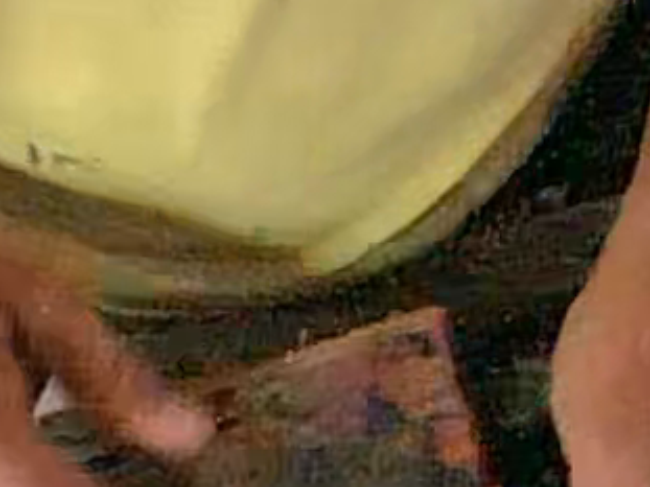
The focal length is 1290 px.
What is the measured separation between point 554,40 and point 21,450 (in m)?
0.20

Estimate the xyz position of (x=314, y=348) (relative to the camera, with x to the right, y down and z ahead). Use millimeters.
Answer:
(-3, 34, 415)

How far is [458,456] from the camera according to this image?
1.403 ft

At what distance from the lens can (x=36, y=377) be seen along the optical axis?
0.37 metres

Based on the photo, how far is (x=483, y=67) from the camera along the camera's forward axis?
40.9cm

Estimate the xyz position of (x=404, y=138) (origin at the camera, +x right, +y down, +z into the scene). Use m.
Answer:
(0.026, -0.034, 0.425)

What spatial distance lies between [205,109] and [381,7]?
0.06 metres

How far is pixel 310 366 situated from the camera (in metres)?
0.41

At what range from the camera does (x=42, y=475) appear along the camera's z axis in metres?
0.36

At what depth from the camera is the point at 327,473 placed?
0.42 meters

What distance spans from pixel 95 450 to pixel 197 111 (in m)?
0.11

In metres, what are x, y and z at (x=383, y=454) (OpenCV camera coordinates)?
(0.019, 0.069, 0.425)

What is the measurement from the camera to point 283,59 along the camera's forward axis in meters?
0.39

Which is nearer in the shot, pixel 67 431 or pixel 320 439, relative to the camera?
pixel 67 431

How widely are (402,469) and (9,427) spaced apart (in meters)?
0.13

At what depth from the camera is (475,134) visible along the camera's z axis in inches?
17.04

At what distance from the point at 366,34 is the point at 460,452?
142 mm

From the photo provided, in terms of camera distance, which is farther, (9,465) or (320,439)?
(320,439)

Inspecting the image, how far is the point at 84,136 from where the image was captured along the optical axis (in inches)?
16.11

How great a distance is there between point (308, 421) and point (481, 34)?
0.444ft
